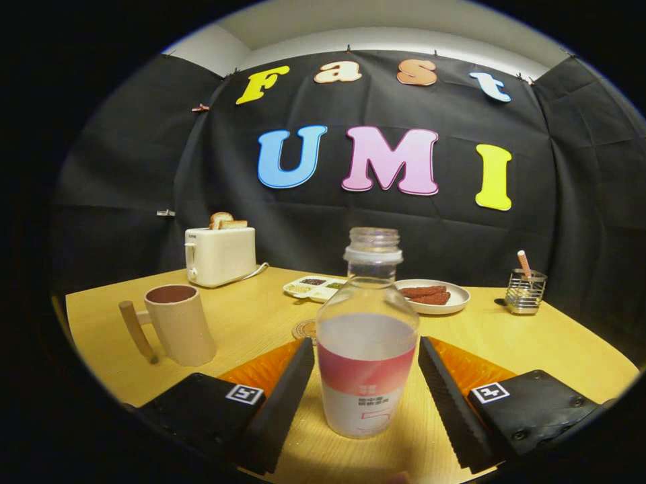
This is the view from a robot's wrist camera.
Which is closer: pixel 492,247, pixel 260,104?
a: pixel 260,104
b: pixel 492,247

b

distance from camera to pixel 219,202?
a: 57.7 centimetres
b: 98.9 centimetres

b

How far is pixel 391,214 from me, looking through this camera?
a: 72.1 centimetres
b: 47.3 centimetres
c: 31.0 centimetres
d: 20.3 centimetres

a

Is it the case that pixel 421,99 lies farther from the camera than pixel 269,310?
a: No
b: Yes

b

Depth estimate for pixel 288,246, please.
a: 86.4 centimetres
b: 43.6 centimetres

a

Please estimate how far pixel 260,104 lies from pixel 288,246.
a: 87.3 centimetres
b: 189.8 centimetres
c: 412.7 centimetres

a

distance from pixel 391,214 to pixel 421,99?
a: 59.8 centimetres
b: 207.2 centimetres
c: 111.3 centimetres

a

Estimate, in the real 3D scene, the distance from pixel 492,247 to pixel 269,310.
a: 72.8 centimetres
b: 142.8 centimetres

a

